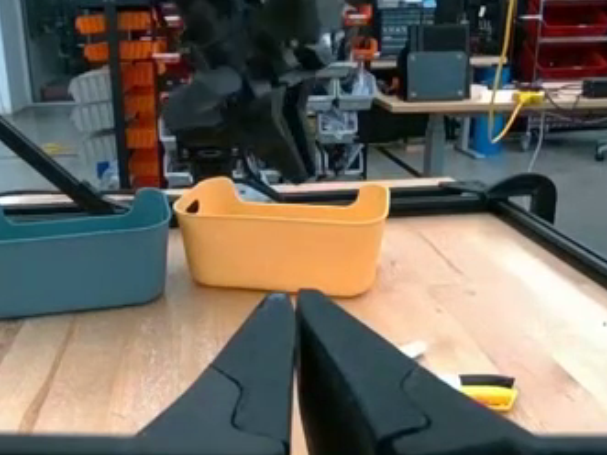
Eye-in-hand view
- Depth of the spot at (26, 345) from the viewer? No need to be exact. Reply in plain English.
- The camera is separated from the spot at (26, 345) by 47 cm.
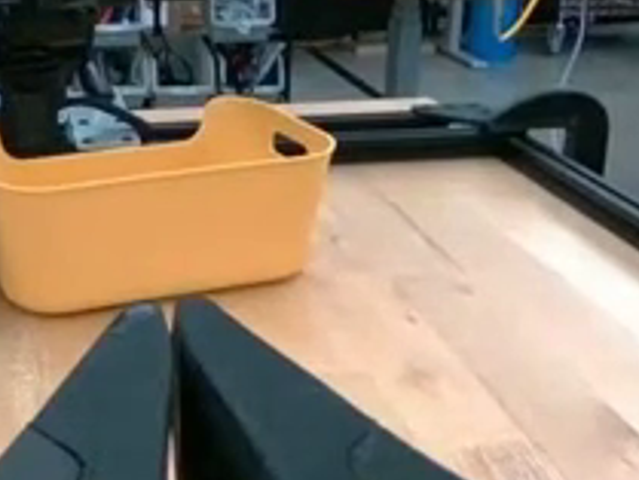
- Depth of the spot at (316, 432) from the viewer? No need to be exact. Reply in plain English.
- The camera is separated from the spot at (316, 432) by 8 cm.
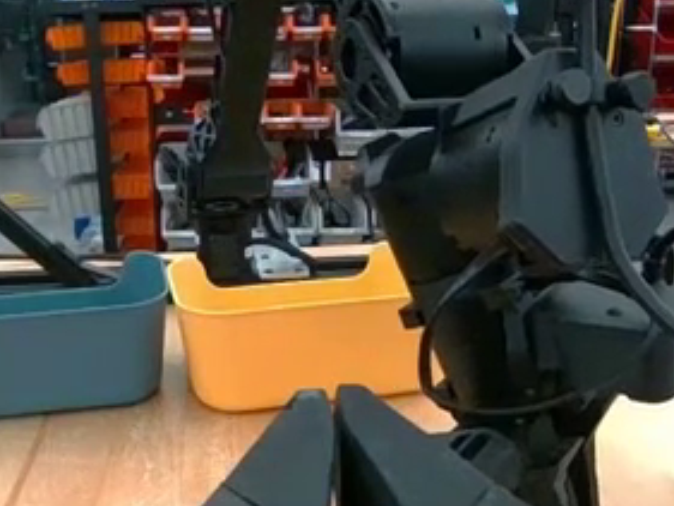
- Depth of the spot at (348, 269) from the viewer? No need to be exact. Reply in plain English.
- The camera is separated from the spot at (348, 269) by 80 cm.
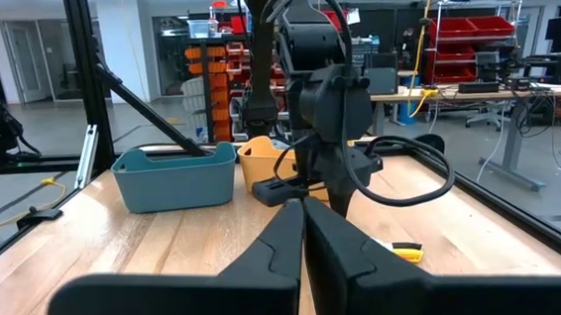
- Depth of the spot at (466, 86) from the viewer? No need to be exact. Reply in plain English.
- The camera is separated from the spot at (466, 86) by 244 cm.
